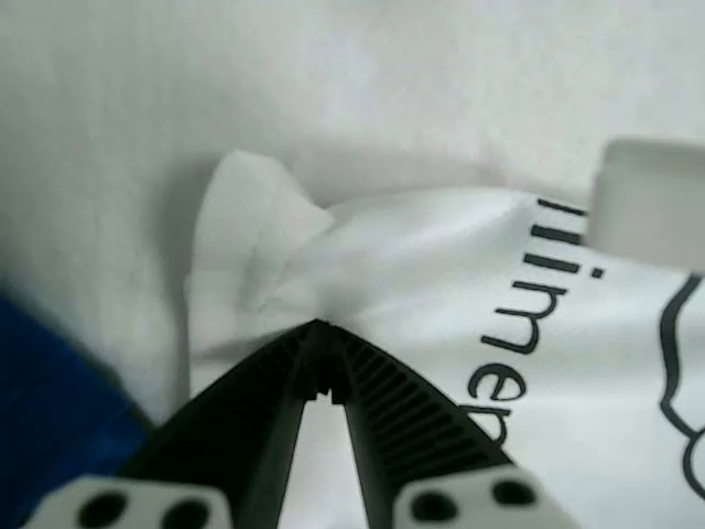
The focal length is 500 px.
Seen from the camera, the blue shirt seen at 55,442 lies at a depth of 12.6 centimetres.
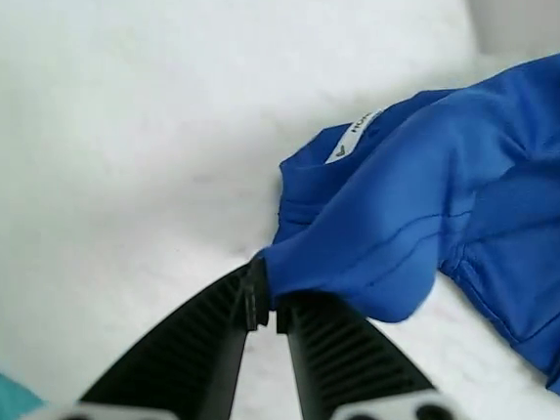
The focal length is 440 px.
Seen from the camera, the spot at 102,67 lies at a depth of 21.5 centimetres.
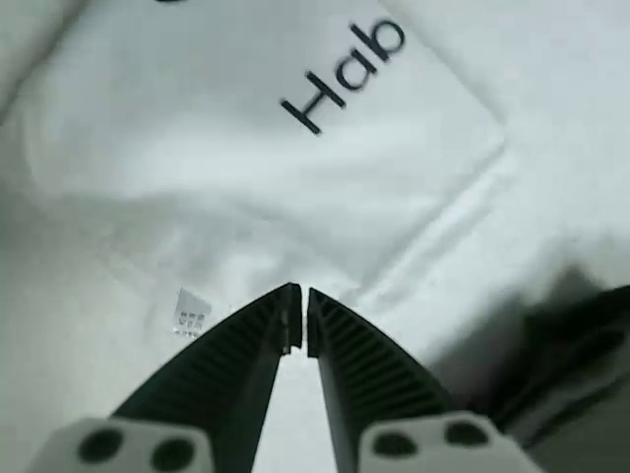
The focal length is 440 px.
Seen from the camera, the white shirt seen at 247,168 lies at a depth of 19.5 centimetres.
